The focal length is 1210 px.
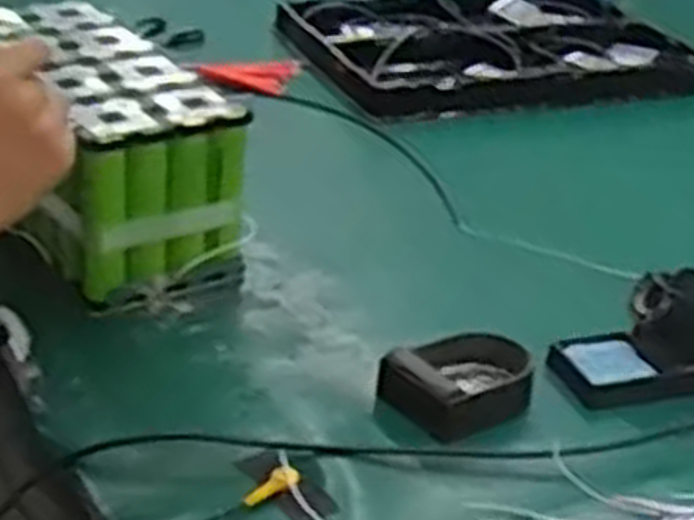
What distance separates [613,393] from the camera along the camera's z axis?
2.707 feet

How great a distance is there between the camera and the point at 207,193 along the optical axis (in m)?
0.94

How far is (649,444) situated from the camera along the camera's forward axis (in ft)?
2.56

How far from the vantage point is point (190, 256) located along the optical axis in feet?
3.07

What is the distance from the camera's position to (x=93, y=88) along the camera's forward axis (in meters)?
0.95

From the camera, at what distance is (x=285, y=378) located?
848 millimetres

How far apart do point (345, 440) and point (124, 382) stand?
172 mm

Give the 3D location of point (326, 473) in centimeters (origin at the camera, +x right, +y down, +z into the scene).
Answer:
(-1.3, 13.1, 73.6)

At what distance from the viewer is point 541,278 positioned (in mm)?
1034

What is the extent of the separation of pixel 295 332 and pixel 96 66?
0.873 ft

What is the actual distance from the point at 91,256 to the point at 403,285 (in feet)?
0.80

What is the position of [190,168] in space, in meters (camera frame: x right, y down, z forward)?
(-0.116, -0.068, 0.916)

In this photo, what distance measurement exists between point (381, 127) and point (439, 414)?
0.54 m

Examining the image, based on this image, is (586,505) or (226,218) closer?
(586,505)

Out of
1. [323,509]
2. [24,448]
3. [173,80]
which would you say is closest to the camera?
[323,509]

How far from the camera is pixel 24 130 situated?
27.89 inches

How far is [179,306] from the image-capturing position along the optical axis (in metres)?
0.93

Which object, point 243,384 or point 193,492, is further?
point 243,384

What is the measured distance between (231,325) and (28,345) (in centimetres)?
14.5

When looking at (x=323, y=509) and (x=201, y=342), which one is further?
(x=201, y=342)

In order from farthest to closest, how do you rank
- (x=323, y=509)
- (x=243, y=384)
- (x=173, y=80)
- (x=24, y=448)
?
(x=24, y=448) > (x=173, y=80) > (x=243, y=384) > (x=323, y=509)

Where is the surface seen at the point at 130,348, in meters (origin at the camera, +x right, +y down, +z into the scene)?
(-0.155, 0.064, 0.874)

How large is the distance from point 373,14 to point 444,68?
212 mm
